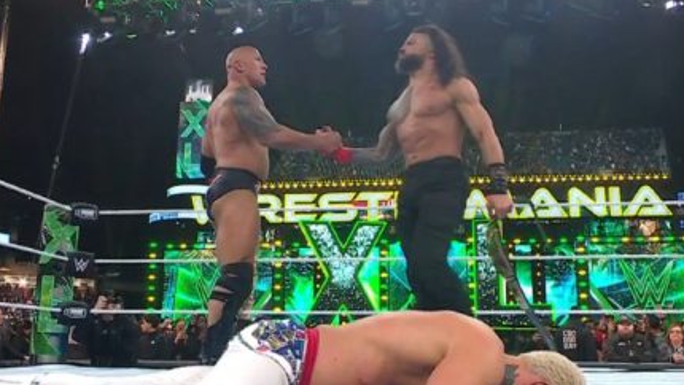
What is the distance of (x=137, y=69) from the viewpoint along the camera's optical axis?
1307 cm

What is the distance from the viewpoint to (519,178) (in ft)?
42.0

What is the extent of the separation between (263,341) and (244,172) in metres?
1.52

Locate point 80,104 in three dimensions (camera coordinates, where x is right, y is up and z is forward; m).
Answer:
(-4.79, 1.60, 12.72)

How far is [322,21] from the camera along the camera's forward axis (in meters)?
9.79

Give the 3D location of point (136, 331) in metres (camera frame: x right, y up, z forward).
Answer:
(-1.50, -1.02, 4.92)

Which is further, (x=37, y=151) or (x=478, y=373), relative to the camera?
(x=37, y=151)

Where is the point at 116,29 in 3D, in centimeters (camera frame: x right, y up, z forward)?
(-320, 231, 994)

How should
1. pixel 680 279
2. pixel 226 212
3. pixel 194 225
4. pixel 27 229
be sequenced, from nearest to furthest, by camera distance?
pixel 226 212 → pixel 680 279 → pixel 194 225 → pixel 27 229

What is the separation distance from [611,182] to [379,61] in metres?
4.96

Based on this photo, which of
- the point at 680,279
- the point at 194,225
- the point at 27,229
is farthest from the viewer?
the point at 27,229

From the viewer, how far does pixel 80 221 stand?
12.2 feet

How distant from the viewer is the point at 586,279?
444 inches

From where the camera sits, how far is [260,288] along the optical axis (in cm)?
1133

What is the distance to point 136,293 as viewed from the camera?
641 inches

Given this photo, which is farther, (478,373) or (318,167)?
(318,167)

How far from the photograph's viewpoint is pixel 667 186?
493 inches

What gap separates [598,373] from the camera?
409cm

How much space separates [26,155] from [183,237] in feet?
10.5

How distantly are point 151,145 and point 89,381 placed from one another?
1255 cm

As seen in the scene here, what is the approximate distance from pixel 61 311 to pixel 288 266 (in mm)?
8040

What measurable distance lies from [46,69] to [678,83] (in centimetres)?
1077

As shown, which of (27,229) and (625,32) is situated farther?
(27,229)
